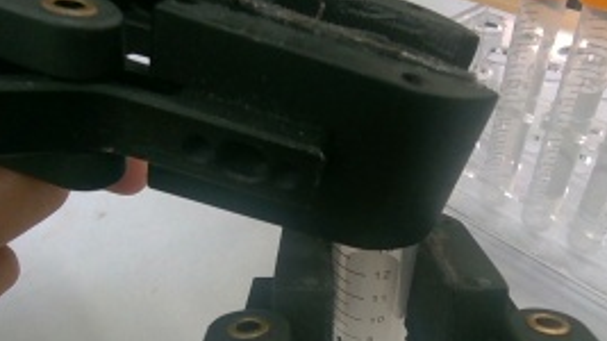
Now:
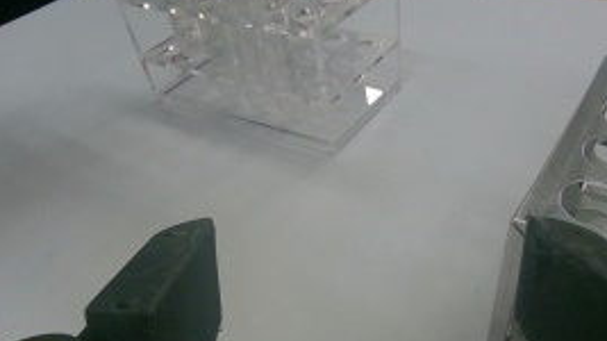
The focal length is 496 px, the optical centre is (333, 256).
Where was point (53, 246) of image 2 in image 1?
out of view
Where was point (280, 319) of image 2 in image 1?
out of view
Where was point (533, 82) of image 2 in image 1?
out of view
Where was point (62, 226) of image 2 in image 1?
out of view
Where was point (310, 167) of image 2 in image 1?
out of view
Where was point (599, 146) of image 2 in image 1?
out of view
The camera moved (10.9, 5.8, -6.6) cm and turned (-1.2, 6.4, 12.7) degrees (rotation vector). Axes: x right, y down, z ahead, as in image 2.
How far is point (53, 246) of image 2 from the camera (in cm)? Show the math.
In image 1: out of view, so can't triangulate
Depth ≈ 25.9 cm
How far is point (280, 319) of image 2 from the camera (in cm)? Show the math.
In image 1: out of view, so can't triangulate
Depth ≈ 21.2 cm
